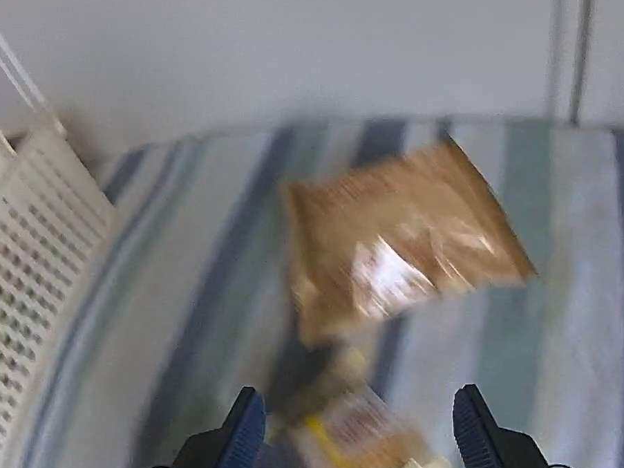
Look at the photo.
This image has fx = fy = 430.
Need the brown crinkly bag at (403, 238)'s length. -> 10.3 centimeters
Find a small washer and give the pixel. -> small washer not visible
